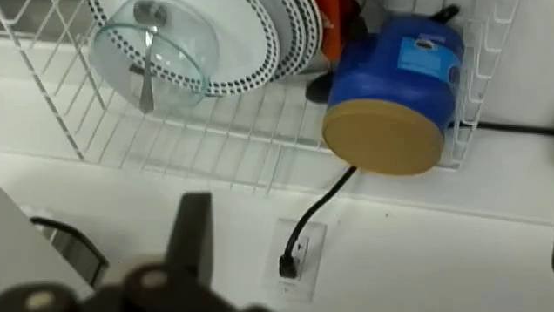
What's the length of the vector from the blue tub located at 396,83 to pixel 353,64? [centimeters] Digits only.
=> 6.5
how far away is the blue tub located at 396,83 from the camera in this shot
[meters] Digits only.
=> 0.756
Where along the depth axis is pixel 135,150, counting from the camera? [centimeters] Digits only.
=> 104.5
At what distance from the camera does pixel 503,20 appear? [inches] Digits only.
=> 28.5
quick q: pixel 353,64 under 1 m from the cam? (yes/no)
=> Yes
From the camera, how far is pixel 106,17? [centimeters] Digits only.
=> 84.0
